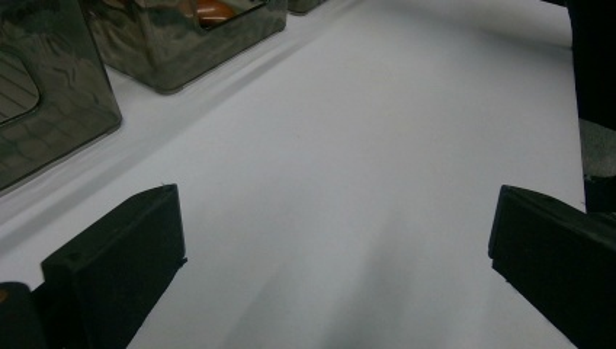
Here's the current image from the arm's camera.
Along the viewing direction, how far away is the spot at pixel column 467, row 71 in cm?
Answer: 28.8
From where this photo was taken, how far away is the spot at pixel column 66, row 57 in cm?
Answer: 14.6
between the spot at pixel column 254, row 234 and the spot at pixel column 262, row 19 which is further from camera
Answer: spot at pixel column 262, row 19
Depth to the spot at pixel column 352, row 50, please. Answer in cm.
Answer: 28.8
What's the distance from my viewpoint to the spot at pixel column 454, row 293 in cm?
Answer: 14.6
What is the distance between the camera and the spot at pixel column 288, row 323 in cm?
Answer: 12.8
